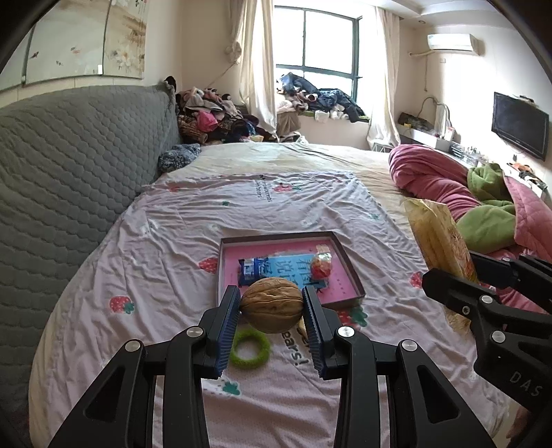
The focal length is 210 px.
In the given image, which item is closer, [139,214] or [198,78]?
[139,214]

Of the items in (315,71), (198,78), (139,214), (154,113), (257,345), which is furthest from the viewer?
(315,71)

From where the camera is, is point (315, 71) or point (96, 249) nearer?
point (96, 249)

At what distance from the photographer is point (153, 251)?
0.529 metres

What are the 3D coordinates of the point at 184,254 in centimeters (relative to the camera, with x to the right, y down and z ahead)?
(-23.0, 4.9, 52.5)

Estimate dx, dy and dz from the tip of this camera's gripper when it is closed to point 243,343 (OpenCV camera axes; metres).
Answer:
(-0.052, 0.158, 0.216)

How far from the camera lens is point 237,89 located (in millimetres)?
2068

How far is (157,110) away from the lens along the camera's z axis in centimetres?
109.2

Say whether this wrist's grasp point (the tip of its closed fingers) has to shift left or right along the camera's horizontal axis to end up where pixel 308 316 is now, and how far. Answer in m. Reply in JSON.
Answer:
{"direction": "right", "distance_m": 0.018}

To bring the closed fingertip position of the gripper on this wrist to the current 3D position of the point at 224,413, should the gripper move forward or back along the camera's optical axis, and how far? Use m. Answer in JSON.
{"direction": "forward", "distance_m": 0.104}

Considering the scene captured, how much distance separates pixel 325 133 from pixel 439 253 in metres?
2.966

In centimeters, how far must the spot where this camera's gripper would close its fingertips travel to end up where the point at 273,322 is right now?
2.8

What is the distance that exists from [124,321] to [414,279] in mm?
693

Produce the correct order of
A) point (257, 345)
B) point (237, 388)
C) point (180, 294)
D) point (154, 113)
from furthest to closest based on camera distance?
point (154, 113)
point (180, 294)
point (257, 345)
point (237, 388)

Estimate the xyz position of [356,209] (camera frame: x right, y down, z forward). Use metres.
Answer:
(0.301, -0.097, 0.724)

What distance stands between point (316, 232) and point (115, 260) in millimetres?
572

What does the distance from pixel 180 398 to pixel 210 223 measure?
61.2 cm

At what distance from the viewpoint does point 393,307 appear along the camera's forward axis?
39.6 centimetres

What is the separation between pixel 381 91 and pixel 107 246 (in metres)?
3.182

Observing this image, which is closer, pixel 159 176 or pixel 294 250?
pixel 294 250

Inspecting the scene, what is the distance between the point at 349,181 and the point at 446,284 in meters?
0.934

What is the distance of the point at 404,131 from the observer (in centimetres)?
231.9

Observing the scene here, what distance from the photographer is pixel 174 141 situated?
1.361 meters

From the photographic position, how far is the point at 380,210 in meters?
0.724

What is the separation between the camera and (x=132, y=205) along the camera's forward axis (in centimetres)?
69.4

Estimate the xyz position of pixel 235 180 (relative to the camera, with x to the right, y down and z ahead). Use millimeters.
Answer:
(-161, -246, 901)

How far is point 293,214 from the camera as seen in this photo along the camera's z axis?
0.677 meters
